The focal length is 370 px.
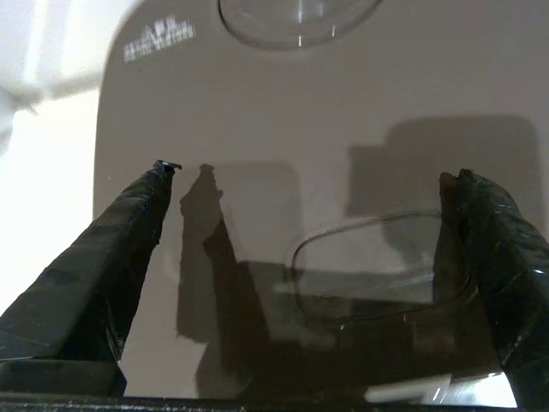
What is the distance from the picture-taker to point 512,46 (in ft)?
0.371

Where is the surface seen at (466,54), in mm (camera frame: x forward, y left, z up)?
(120, -61, 48)

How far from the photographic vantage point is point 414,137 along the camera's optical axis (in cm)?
12.2

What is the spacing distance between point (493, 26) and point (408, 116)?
3.5 cm

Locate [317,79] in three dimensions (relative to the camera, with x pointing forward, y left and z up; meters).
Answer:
(0.127, -0.014, 0.042)

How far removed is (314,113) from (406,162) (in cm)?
3.4

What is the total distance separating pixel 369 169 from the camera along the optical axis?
0.123m

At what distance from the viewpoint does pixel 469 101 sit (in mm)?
118

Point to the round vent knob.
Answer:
(299, 18)

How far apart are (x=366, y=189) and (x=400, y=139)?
21mm

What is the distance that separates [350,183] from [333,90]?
33 mm

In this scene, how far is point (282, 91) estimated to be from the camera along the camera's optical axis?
128 mm

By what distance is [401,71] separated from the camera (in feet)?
0.413

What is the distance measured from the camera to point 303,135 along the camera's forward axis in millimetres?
126

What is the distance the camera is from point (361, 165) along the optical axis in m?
0.124
